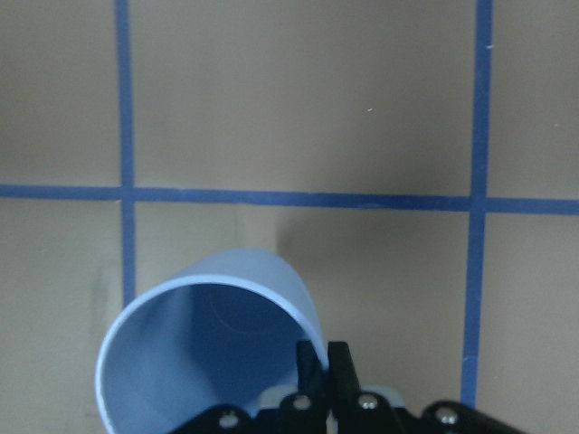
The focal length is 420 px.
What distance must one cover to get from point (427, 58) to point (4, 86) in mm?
311

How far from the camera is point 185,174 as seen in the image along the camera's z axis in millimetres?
311

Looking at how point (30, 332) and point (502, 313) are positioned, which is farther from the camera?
point (30, 332)

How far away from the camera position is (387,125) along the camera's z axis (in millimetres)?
294

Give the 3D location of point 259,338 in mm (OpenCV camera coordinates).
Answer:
(-18, 69, 240)

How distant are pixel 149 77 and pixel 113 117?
0.131ft

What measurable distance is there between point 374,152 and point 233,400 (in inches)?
7.37

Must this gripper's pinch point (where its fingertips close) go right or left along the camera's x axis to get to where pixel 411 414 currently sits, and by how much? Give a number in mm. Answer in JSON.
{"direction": "right", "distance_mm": 21}

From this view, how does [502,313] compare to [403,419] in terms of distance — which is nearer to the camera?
[403,419]

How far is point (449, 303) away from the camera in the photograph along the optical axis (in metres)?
0.298

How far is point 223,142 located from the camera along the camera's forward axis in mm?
307

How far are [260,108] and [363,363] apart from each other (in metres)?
0.200

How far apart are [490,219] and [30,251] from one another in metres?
0.342

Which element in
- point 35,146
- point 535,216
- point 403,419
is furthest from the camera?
point 35,146

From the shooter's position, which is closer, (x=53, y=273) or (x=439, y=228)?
(x=439, y=228)

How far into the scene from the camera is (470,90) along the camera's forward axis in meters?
0.287

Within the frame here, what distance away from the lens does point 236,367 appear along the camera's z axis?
211 millimetres

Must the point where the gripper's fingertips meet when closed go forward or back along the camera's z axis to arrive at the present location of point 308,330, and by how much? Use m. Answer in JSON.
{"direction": "back", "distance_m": 0.021}

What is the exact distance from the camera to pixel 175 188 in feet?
1.009

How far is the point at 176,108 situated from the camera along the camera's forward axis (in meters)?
0.310

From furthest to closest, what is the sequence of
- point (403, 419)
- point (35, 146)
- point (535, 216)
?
point (35, 146), point (535, 216), point (403, 419)

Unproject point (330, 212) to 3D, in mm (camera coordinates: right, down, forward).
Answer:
(28, -4, 298)

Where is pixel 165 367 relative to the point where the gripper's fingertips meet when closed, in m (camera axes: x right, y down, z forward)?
(-0.067, 0.007, 0.021)

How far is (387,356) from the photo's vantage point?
0.307m

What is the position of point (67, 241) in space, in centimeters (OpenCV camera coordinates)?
(-17.0, 1.8, 32.0)

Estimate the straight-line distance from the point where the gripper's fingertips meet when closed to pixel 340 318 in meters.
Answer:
0.149

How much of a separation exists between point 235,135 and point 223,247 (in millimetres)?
82
